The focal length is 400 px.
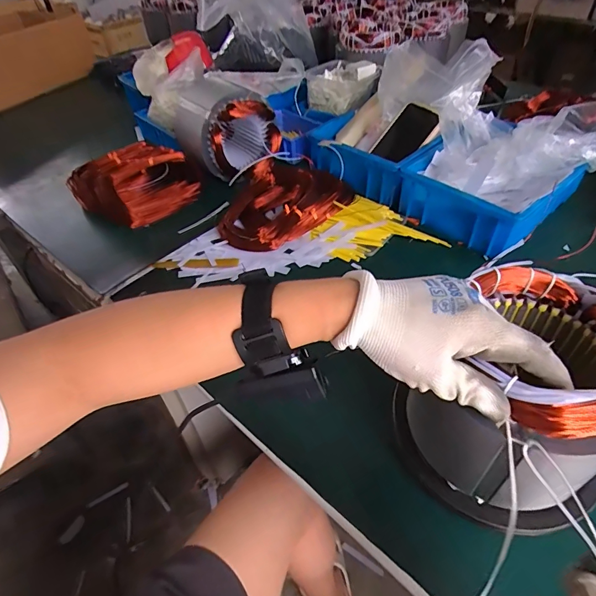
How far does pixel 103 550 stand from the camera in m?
1.052

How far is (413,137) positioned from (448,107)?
0.076 meters

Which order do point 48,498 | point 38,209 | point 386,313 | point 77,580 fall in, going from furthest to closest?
point 48,498
point 77,580
point 38,209
point 386,313

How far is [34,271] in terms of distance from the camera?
144.4 cm

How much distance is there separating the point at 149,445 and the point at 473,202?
1.090 m

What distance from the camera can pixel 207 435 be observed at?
3.301 feet

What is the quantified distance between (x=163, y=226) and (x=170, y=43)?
0.561m

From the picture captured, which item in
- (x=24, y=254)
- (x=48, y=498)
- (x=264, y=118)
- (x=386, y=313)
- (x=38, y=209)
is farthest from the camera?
(x=24, y=254)

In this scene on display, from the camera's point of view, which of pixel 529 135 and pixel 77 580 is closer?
pixel 529 135

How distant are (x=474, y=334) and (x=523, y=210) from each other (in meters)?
0.382

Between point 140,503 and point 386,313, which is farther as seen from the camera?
point 140,503

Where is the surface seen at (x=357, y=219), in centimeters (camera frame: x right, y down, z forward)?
(9.8, -12.8, 66.1)

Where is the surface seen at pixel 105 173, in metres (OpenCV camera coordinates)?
(-0.329, -0.213, 0.691)

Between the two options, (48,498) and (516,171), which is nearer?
(516,171)

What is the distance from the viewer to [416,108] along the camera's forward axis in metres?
0.726

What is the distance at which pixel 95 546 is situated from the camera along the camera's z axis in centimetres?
106.2

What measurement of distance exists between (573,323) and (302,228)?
16.02 inches

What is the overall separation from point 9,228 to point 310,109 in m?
1.086

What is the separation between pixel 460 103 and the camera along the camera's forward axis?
26.89 inches

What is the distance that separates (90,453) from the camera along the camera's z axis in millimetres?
1178

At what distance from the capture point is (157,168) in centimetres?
74.5

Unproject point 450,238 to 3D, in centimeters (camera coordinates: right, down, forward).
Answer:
(24.2, -9.4, 64.0)

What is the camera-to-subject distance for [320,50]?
116.6 centimetres
